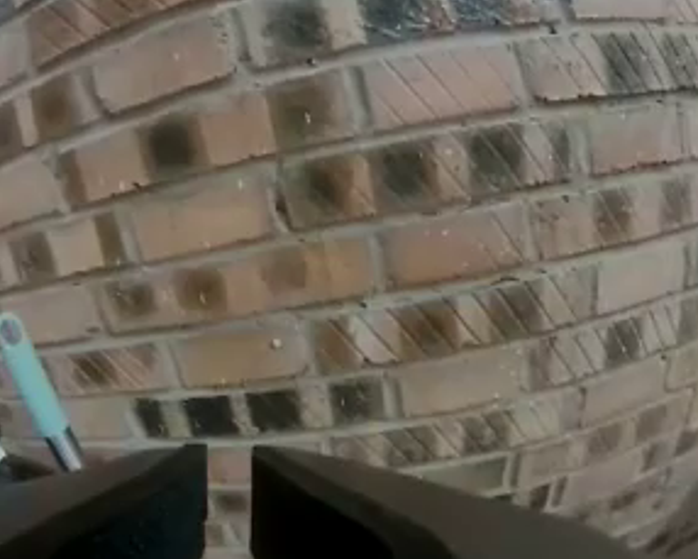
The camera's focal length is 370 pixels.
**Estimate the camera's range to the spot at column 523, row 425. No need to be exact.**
That's 35cm.

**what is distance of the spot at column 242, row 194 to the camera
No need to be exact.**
It's 26cm away.

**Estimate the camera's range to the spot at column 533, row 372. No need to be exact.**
I'd estimate 33cm.

